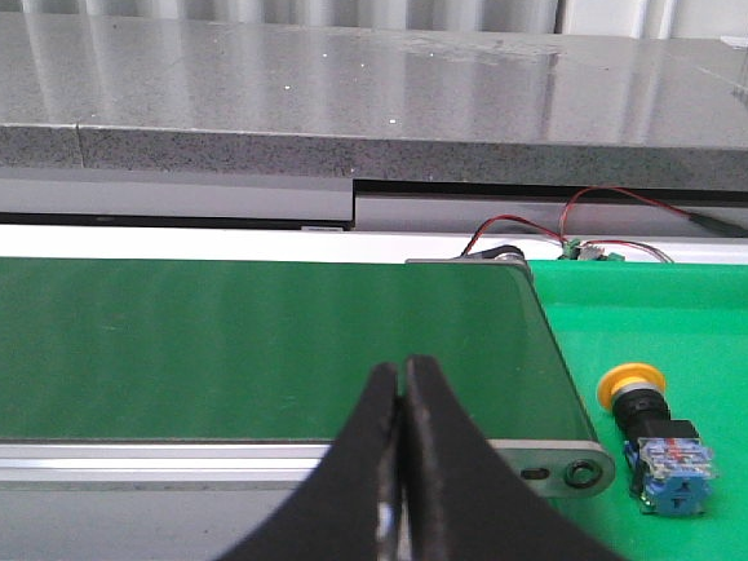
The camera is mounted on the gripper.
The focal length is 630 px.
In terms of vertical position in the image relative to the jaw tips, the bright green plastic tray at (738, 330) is further up.
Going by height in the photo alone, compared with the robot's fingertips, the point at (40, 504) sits lower.
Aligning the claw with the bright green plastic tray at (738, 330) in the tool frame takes 22.8 centimeters to the right and 14.0 centimeters down.
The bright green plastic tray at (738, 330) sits 38.7 centimeters from the gripper's fingertips.
